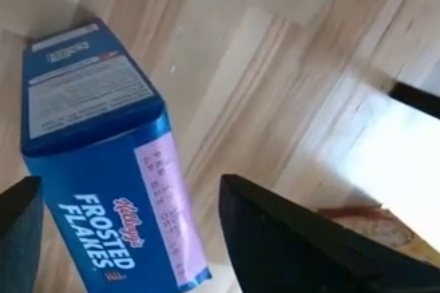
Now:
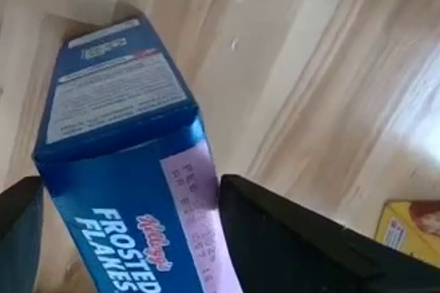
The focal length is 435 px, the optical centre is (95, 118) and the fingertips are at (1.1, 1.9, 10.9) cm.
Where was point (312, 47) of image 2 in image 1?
[241, 73]
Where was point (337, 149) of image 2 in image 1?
[259, 162]
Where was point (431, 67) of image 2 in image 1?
[334, 96]
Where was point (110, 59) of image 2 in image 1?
[76, 61]
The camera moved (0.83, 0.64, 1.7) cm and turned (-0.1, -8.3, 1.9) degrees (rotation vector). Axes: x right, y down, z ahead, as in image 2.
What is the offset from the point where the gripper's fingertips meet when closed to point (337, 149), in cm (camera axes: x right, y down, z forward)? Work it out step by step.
Match in image 1: (259, 162)
Lens distortion: small
Corrected for the turn = (259, 162) rotated by (0.1, 8.3, -1.9) degrees = (337, 157)
Parallax in y = 157 - 149 = 8 px, too small to triangulate
Estimated depth ≈ 24.5 cm
Right of the camera = (x - centre x) × depth / focal length = (337 - 95) × 24.5 / 435 = 13.6 cm
Down from the camera = (y - centre y) × depth / focal length = (149 - 118) × 24.5 / 435 = 1.7 cm
From the fingertips = (right, down, depth) - fingertips = (13.6, 1.7, 24.5) - (1.1, 1.9, 10.9) = (12.5, -0.2, 13.6) cm
If I closed now, would that point be between the fingertips? no
